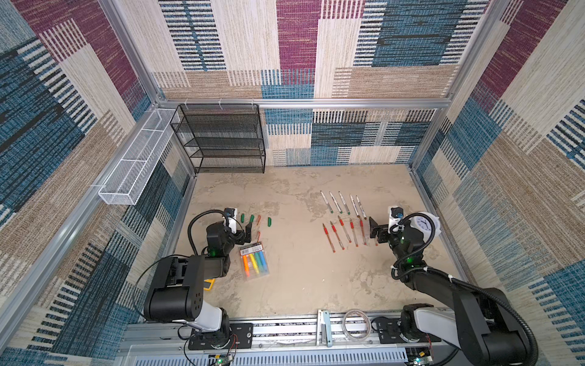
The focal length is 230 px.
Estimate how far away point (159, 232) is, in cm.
96.2
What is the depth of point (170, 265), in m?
0.492
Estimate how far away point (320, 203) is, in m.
1.077
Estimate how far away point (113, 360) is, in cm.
71.3
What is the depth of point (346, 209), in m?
1.049
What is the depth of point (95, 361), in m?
0.651
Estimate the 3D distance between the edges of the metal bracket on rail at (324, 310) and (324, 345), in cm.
9.7
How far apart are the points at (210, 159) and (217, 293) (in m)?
0.671
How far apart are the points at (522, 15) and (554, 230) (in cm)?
60.3
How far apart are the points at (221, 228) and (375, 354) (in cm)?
62.2
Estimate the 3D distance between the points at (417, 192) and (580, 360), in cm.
69.9
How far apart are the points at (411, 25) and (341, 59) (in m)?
0.240
